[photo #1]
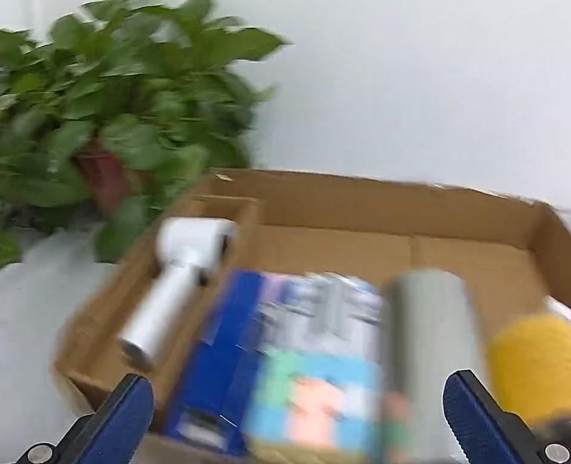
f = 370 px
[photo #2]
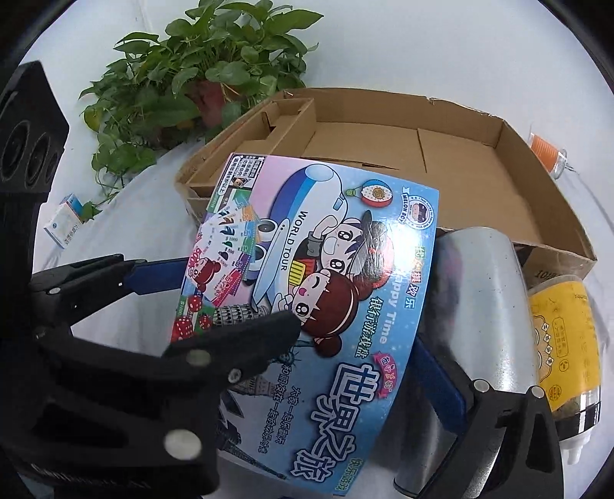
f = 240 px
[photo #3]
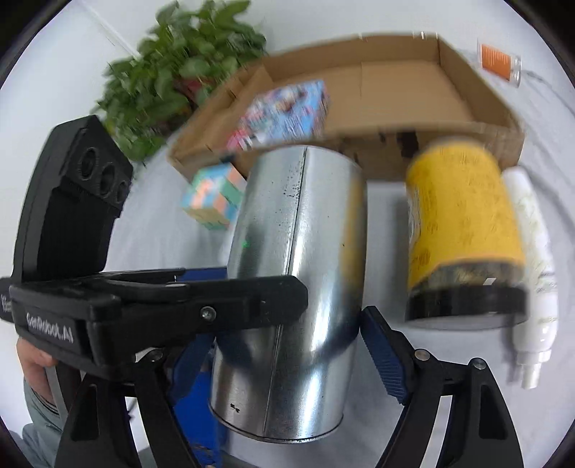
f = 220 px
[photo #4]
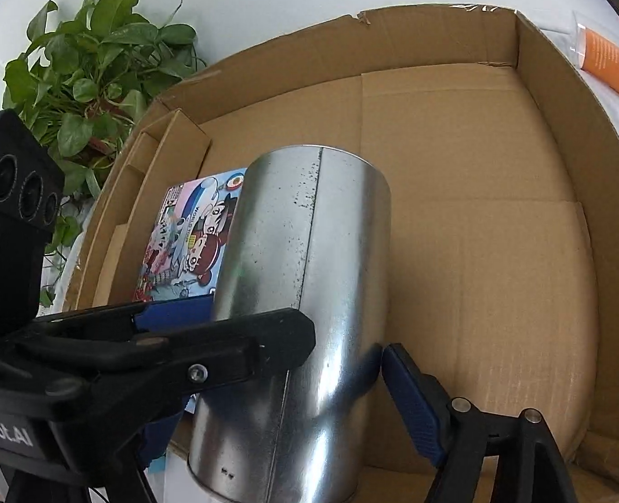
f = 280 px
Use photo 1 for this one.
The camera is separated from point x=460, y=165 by 52.5 centimetres.
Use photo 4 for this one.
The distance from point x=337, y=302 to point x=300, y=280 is 1.5 centimetres.
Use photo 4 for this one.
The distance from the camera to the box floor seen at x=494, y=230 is 14.6 centimetres.
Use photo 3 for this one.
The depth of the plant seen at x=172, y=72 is 34.2 centimetres.
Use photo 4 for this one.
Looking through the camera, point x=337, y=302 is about 9.6 centimetres away.
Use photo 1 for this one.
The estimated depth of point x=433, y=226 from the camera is 42.0 centimetres.
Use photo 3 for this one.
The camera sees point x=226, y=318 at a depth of 6.9 centimetres.
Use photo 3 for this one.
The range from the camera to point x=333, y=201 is 10.9 centimetres.
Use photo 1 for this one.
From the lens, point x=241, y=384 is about 20.4 centimetres away.
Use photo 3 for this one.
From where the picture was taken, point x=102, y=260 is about 7.4 centimetres away.
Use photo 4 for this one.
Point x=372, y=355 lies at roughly 10.1 centimetres from the camera.
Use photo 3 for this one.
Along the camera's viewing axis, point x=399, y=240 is 17.7 centimetres out.
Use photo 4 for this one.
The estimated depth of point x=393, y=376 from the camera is 9.6 centimetres.
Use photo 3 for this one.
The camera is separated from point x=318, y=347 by 9.1 centimetres.
